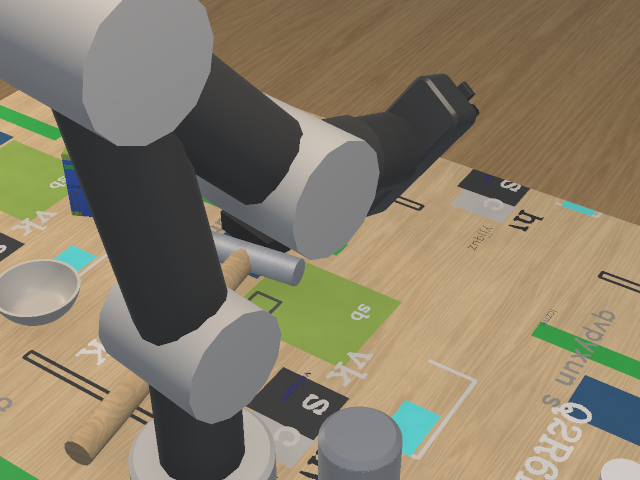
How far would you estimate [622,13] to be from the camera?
299.6cm

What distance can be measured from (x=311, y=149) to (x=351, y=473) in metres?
0.20

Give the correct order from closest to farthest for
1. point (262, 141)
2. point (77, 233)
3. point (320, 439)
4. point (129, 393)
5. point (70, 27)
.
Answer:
point (70, 27), point (262, 141), point (320, 439), point (129, 393), point (77, 233)

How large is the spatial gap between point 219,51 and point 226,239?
1907 millimetres

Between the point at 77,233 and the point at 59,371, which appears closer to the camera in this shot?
the point at 59,371

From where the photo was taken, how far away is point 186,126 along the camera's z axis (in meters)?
0.56

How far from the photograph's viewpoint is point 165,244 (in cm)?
59.4

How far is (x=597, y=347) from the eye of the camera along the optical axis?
906 millimetres

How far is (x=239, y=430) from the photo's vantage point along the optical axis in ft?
2.43

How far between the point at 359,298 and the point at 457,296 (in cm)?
9.0

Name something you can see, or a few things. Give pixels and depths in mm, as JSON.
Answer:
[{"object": "bowl", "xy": [38, 291], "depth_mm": 956}]

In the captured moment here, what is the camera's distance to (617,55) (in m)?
2.80

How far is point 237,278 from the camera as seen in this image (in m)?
0.95

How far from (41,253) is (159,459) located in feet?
1.08

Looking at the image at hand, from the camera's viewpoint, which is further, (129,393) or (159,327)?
(129,393)

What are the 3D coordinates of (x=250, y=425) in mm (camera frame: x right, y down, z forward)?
(-53, 140, 789)

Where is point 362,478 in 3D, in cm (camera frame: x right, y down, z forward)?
(2.6, 14.6, 63.9)

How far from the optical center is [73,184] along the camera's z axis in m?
1.03
